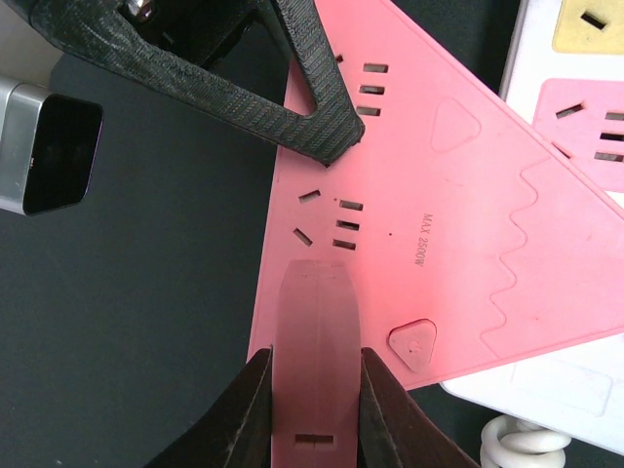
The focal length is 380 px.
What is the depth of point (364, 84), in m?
0.117
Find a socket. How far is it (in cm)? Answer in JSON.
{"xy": [590, 24], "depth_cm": 12.1}
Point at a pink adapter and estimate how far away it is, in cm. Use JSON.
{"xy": [480, 246], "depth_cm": 11.5}
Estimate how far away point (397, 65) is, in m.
0.114
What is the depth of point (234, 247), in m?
0.221
